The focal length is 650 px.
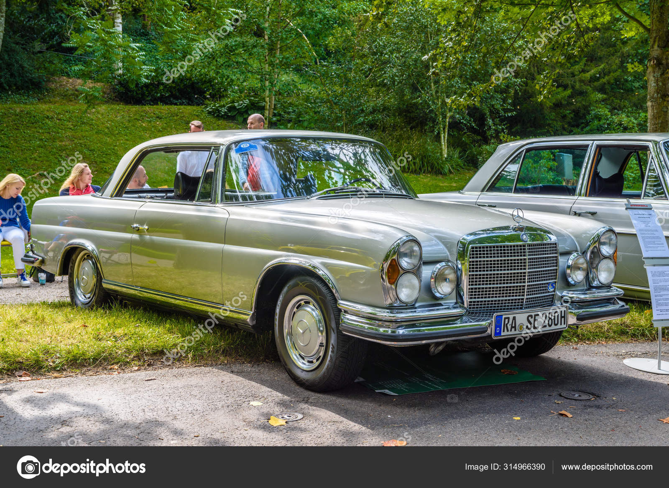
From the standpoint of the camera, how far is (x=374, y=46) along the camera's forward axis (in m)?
19.1

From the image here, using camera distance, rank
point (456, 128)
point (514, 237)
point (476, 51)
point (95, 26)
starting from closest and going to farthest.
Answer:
1. point (514, 237)
2. point (95, 26)
3. point (476, 51)
4. point (456, 128)

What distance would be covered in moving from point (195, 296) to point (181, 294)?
18cm

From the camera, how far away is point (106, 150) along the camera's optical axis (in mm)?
19250

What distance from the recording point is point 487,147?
2145 centimetres

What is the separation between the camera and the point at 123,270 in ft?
19.4

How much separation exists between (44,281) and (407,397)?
6.49m

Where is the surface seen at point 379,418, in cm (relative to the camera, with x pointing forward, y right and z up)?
(398, 27, -107)

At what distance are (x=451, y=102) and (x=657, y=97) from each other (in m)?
3.27

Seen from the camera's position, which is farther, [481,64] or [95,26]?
[95,26]

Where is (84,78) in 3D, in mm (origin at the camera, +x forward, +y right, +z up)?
(17250, -6619, 4381)

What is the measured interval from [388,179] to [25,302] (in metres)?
4.67

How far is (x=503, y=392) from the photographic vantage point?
454 centimetres

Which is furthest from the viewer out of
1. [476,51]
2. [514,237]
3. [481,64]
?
[476,51]

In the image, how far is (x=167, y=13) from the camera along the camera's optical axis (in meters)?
16.2

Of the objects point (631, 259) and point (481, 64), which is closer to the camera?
point (631, 259)

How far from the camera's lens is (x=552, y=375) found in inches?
196

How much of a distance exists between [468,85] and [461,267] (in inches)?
650

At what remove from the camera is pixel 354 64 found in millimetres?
18625

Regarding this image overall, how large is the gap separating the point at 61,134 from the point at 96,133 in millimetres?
1038

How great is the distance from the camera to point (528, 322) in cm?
423

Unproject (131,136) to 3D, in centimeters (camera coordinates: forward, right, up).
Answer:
(2050, -639, 339)

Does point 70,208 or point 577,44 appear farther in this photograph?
point 577,44
